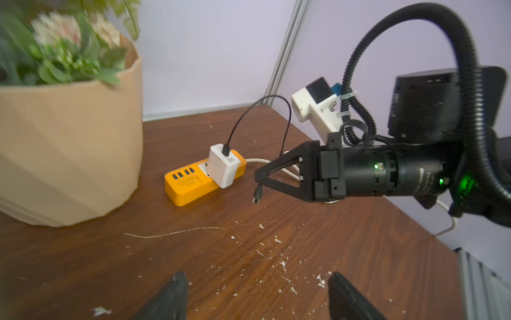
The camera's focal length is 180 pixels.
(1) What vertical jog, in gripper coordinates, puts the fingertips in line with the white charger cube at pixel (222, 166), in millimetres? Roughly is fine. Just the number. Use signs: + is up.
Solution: -33
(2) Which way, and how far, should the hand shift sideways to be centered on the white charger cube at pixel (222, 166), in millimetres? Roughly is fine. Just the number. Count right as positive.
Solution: -54
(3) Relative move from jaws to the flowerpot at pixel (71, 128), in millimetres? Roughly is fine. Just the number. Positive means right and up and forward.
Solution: (-150, 53, 84)
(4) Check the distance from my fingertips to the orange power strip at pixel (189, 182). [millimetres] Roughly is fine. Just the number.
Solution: 235
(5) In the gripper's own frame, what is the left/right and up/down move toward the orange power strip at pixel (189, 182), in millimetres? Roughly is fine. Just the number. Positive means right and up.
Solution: (-111, -60)
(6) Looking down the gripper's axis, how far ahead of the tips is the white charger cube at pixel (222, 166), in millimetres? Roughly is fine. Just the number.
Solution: 203
